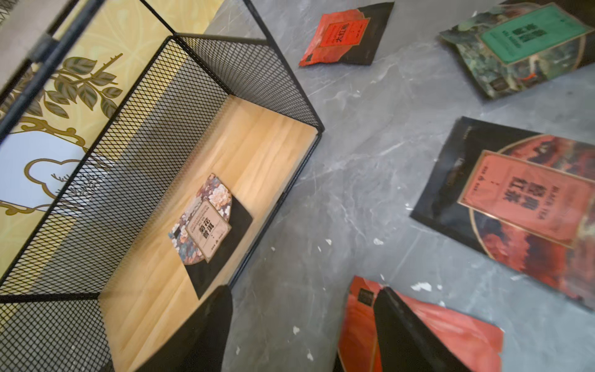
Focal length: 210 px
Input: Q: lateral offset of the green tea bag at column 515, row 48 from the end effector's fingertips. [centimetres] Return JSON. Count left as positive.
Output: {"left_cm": -15.5}
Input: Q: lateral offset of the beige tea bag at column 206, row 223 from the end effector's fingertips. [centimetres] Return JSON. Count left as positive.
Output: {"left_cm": 9.2}
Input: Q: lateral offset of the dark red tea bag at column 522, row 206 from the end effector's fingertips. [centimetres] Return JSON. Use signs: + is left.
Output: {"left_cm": -12.9}
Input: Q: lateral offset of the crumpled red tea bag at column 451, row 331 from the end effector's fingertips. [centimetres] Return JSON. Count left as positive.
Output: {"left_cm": -8.4}
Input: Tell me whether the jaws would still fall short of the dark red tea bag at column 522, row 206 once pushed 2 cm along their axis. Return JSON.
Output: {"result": true}
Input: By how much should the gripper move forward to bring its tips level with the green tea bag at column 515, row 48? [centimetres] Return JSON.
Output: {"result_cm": 11.0}
